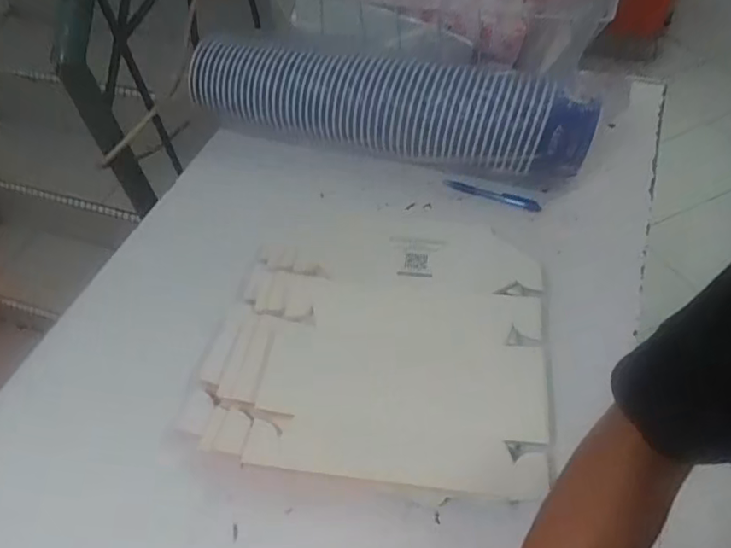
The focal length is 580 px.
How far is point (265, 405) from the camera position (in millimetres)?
595

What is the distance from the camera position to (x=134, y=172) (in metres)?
0.898

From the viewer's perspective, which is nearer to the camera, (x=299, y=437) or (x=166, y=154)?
(x=299, y=437)

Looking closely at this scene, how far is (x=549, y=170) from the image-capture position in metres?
0.793

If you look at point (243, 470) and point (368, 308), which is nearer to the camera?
point (243, 470)

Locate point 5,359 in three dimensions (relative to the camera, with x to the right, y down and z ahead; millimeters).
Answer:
(-1046, 249, 1685)

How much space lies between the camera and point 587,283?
71.6cm

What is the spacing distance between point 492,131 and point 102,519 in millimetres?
668

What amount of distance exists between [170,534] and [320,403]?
0.191 m

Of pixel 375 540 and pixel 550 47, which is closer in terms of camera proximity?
pixel 375 540

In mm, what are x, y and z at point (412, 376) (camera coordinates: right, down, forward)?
(51, 110, 627)

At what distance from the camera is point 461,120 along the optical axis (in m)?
0.819

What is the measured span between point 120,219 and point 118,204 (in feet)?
0.144

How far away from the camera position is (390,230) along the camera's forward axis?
76.2 cm

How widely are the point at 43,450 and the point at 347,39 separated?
69.5 cm

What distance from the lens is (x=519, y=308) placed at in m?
0.654

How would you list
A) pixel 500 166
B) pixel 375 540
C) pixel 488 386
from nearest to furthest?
pixel 375 540
pixel 488 386
pixel 500 166

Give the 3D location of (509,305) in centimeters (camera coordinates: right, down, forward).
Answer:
(16.3, 3.5, 65.7)

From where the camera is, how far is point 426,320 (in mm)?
659

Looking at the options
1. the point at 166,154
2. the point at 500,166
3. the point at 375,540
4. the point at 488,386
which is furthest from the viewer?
the point at 166,154

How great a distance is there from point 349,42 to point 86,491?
2.340 feet

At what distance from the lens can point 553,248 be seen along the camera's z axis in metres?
0.746

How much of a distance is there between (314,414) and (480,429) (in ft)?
0.557
